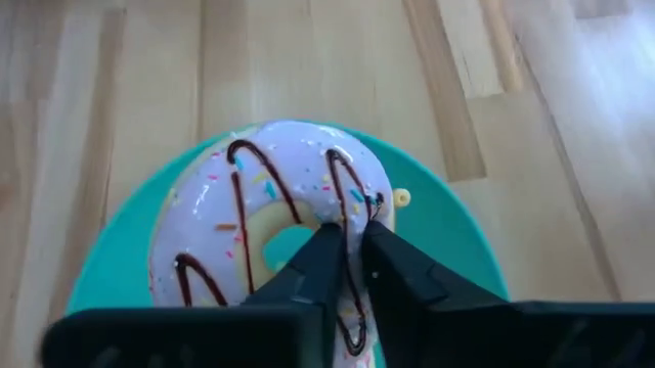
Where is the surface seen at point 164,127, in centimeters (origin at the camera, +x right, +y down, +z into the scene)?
(-10.5, -3.7, 21.6)

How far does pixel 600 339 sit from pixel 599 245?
0.194m

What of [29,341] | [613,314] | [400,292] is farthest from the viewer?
[29,341]

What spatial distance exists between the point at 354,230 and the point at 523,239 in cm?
13.5

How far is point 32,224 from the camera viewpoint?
0.198 meters

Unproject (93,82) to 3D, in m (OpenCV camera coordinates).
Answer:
(-0.160, -0.070, 0.228)

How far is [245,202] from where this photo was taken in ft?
0.338

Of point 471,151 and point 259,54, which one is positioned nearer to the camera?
point 471,151

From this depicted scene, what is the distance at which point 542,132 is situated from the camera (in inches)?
8.12

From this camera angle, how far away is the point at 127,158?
0.687 ft

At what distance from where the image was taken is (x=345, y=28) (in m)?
0.235

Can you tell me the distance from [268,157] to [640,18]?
28.7cm

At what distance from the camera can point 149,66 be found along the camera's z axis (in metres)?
0.230

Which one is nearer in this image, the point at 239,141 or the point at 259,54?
the point at 239,141

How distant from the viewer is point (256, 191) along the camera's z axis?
0.338ft

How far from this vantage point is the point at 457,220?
0.168m

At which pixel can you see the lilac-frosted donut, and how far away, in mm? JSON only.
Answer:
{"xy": [261, 230], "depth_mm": 104}

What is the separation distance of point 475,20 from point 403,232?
0.542 ft
